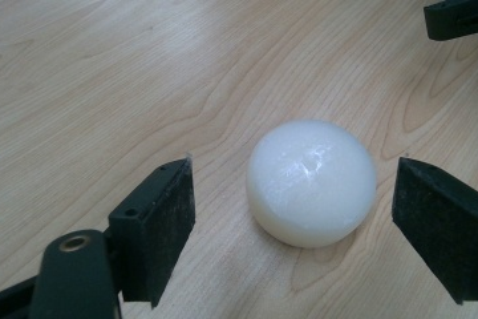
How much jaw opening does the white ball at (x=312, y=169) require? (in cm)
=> 6.2 cm
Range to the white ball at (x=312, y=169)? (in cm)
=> 13.7 cm
